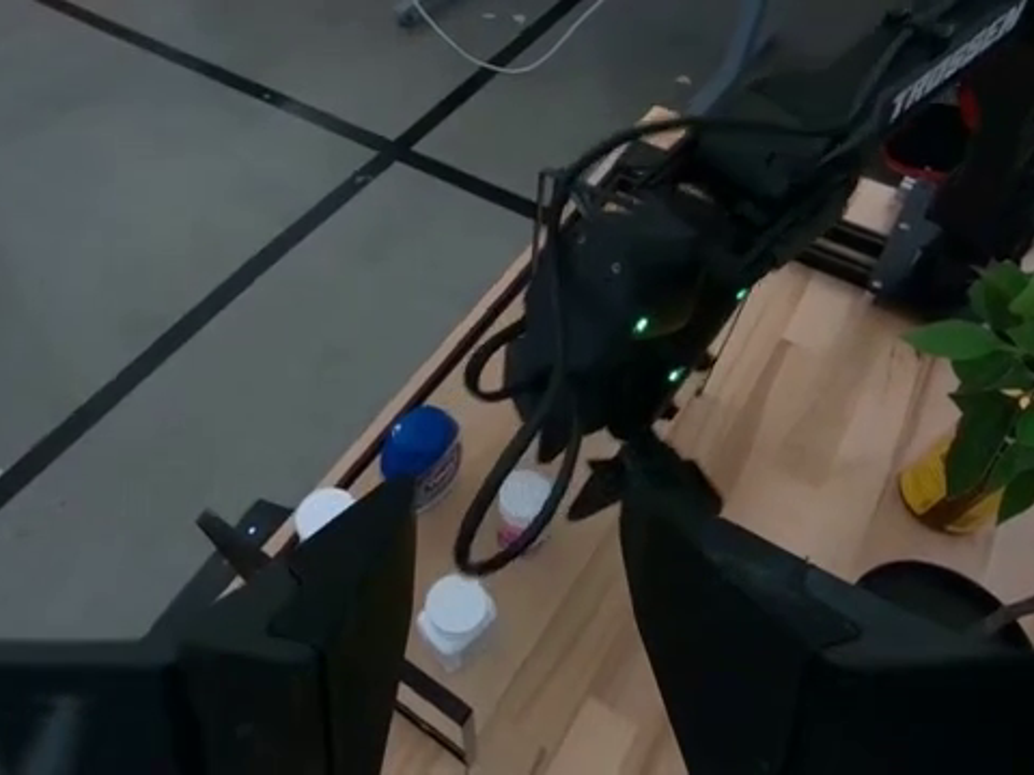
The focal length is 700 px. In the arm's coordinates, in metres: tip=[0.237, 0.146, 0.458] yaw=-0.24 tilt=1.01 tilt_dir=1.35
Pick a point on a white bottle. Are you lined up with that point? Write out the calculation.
White bottle: at (457, 606)
Where the gripper would land if lowered straight down: below the image
Error right in the image ≈ -0.027 m
Error up in the image ≈ 0.114 m
Image right, in the arm's axes = (cos(yaw), sin(yaw)) = (cos(-0.24), sin(-0.24)) = (0.971, -0.238)
Image up, in the arm's axes = (-sin(yaw), cos(yaw)) = (0.238, 0.971)
Move = error right · image right + error up · image up = -0.027 · (0.971, -0.238) + 0.114 · (0.238, 0.971) = (0.001, 0.117) m
Target = tip + move = (0.237, 0.146) + (0.001, 0.117) = (0.238, 0.263) m
Length of the move = √(0.001² + 0.117²) = 0.117 m
Lined up (within 0.02 m)? 0.117 ≥ 0.02, so no
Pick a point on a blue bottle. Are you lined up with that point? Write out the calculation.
Blue bottle: at (421, 453)
Where the gripper would land if lowered straight down: below the image
Error right in the image ≈ -0.054 m
Error up in the image ≈ 0.226 m
Image right, in the arm's axes = (cos(yaw), sin(yaw)) = (cos(-0.24), sin(-0.24)) = (0.971, -0.238)
Image up, in the arm's axes = (-sin(yaw), cos(yaw)) = (0.238, 0.971)
Move = error right · image right + error up · image up = -0.054 · (0.971, -0.238) + 0.226 · (0.238, 0.971) = (0.001, 0.232) m
Target = tip + move = (0.237, 0.146) + (0.001, 0.232) = (0.238, 0.378) m
Length of the move = √(0.001² + 0.232²) = 0.232 m
Lined up (within 0.02 m)? 0.232 ≥ 0.02, so no
